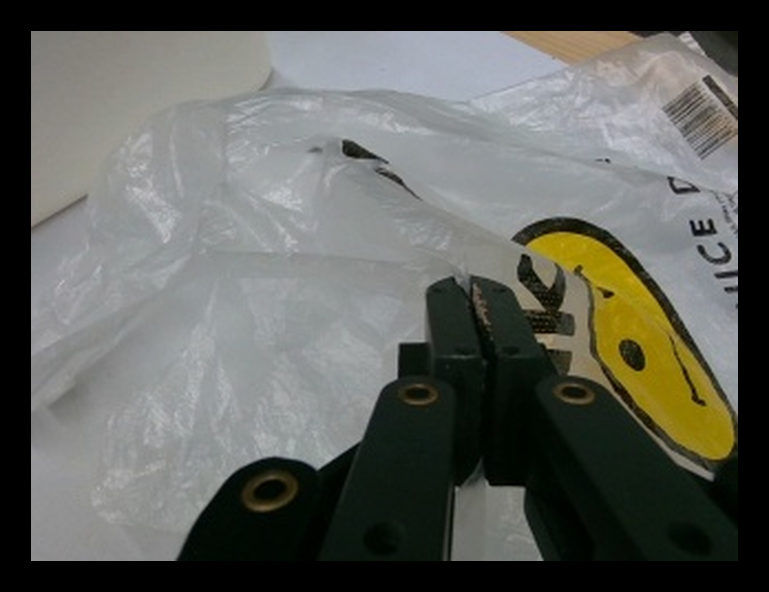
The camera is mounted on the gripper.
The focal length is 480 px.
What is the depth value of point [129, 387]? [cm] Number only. 20.8
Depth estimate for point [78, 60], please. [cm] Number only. 21.5
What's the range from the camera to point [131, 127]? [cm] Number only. 25.4
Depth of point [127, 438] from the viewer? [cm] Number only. 19.7
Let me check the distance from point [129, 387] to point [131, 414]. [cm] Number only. 1.2
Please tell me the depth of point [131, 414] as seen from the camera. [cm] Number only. 20.2
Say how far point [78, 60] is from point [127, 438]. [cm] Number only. 16.2
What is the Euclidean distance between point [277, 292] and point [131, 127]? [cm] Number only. 12.6
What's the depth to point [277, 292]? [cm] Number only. 21.2
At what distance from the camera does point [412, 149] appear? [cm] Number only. 22.9
